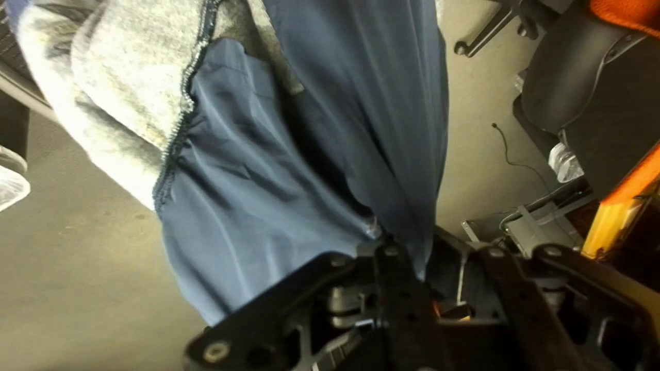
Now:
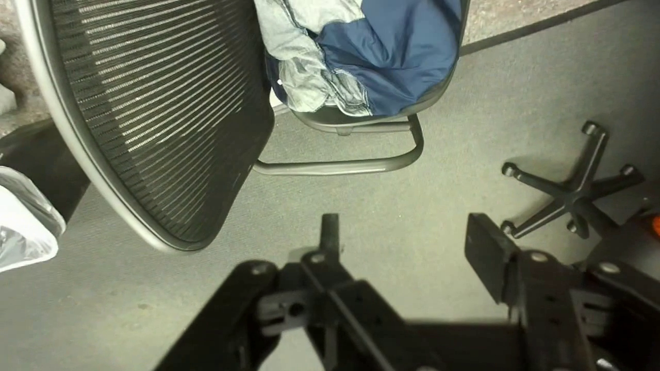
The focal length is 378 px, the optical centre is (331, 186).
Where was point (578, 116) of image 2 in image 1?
out of view
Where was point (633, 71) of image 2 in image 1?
out of view
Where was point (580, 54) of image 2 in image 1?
out of view
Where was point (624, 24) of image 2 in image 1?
out of view
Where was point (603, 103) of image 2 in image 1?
out of view
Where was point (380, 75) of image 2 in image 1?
out of view
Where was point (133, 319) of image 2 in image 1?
[137, 230]
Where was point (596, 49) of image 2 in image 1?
out of view
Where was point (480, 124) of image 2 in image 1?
out of view
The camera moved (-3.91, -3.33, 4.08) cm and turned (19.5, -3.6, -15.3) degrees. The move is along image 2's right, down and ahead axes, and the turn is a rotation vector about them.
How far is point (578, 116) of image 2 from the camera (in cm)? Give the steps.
Same point in image 1: out of view, so can't triangulate
Depth by eye ≈ 151.6 cm
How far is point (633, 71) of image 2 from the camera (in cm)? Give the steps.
Same point in image 1: out of view, so can't triangulate
Depth by eye ≈ 142.6 cm
